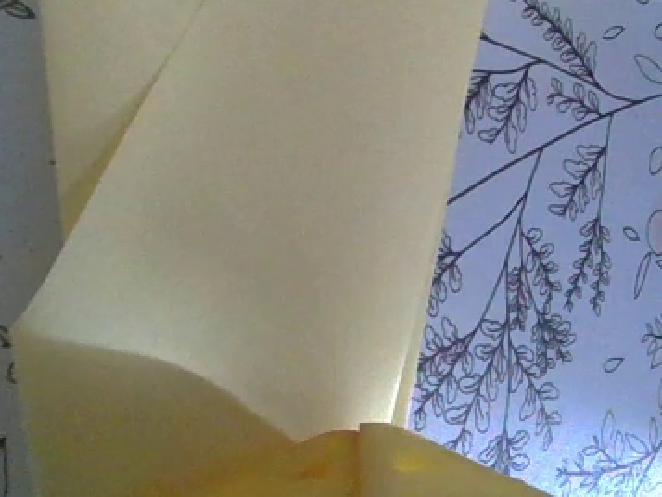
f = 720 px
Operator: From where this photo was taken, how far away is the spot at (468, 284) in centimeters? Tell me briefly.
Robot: I'd say 11.0cm.
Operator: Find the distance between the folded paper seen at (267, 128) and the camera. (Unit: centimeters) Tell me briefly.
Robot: The folded paper seen at (267, 128) sits about 8.7cm away.
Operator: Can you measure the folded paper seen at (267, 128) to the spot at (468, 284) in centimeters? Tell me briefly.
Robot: The distance is about 4.1cm.
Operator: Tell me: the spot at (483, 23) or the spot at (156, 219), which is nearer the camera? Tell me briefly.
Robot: The spot at (156, 219), it seems.
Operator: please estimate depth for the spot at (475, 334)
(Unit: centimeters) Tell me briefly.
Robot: The camera is 11.1cm from the spot at (475, 334).
